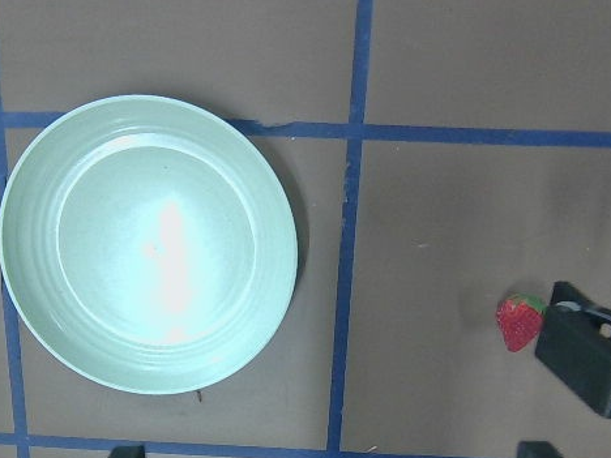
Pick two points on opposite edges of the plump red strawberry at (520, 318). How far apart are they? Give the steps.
Actual size ≈ 3.5 cm
Opposite edges: (520, 295), (520, 347)
Apparent size = 347 - 295 = 52 px
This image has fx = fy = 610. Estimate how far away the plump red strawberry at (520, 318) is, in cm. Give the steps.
Distance from the camera = focal length * actual size / apparent size = 610 * 3.5 / 52 = 41.1 cm
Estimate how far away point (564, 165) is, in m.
0.399
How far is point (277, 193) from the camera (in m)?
0.391
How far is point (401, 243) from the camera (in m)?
0.417
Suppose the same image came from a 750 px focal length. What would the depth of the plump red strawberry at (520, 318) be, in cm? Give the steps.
Distance from the camera = focal length * actual size / apparent size = 750 * 3.5 / 52 = 50.5 cm
